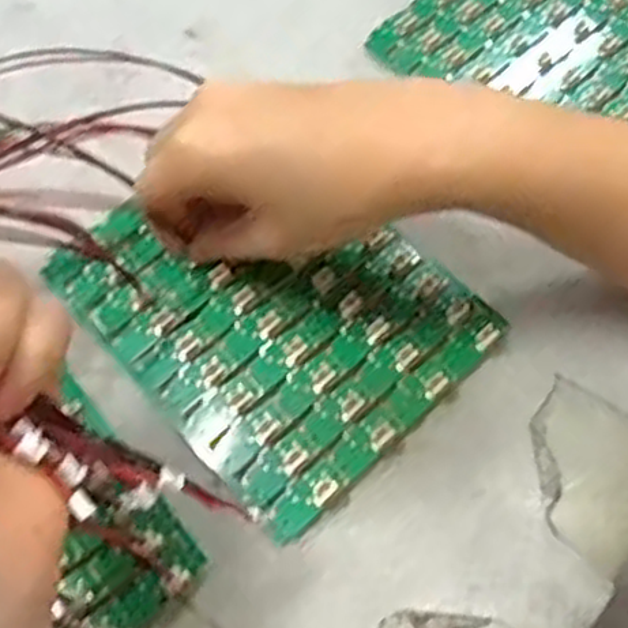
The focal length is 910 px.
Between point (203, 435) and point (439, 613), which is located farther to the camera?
point (203, 435)

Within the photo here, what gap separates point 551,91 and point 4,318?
28.6cm

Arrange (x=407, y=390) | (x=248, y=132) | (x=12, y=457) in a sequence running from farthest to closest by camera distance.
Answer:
(x=407, y=390) → (x=248, y=132) → (x=12, y=457)

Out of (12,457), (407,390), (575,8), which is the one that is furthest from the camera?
(575,8)

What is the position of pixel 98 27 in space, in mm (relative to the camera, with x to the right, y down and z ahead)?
(-113, -150, 479)

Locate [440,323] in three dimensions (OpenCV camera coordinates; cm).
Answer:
(5.3, 0.4, 38.0)

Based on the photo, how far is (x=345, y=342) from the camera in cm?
38.3

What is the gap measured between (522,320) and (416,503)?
8.9 centimetres

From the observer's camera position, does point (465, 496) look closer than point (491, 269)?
Yes

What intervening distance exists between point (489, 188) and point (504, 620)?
0.511ft

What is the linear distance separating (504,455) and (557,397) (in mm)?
34

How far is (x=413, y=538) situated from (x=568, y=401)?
0.083 m

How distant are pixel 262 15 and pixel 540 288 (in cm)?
21.7

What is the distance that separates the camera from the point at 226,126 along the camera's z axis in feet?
1.077

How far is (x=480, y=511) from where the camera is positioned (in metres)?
0.350

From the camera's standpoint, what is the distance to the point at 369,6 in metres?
0.482

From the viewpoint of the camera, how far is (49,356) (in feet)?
0.905

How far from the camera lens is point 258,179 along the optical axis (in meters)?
0.327

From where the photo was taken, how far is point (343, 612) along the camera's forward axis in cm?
34.1

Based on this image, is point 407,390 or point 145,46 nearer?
point 407,390

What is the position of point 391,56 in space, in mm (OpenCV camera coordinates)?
(39, -131, 452)

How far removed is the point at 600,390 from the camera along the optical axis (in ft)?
1.198

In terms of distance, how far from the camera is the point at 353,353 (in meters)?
0.380
